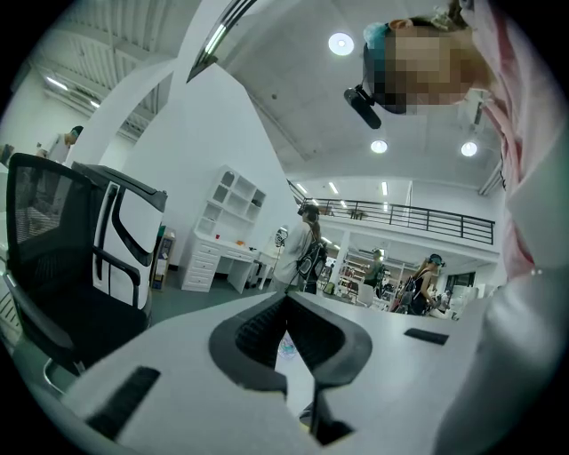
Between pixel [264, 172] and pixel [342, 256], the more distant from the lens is pixel [342, 256].
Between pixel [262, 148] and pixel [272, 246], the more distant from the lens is pixel [272, 246].
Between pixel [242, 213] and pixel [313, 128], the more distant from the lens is pixel [313, 128].
